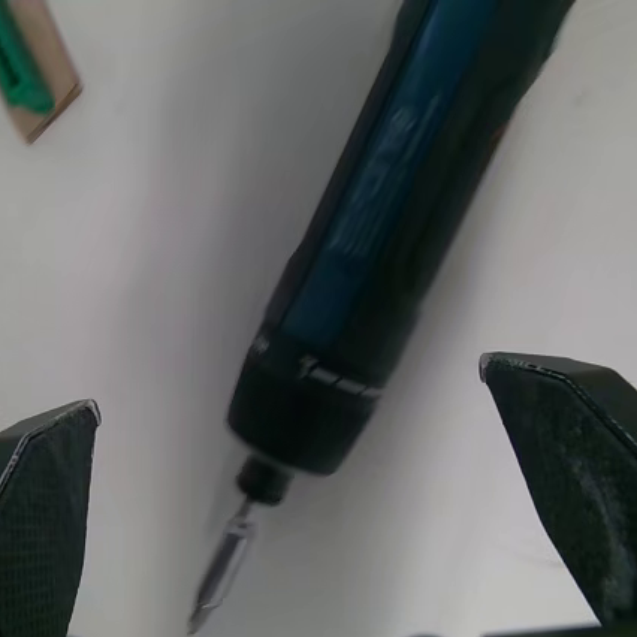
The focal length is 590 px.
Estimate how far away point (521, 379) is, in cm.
9.1
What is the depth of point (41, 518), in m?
0.077
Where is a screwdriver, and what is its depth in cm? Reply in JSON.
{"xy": [464, 59], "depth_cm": 13.2}
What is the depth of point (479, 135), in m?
0.137
